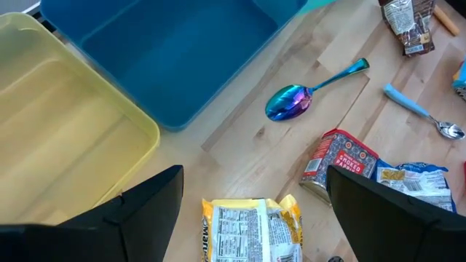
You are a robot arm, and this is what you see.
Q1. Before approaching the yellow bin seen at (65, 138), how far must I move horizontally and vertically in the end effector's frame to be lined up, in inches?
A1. 7.9 inches to the left, 1.6 inches down

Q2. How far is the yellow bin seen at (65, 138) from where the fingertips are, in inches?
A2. 9.9 inches

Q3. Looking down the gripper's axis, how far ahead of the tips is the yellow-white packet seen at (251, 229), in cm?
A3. 10.3 centimeters

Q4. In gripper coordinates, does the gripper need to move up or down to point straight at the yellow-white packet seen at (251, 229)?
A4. down

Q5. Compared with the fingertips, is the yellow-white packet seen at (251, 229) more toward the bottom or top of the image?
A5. bottom

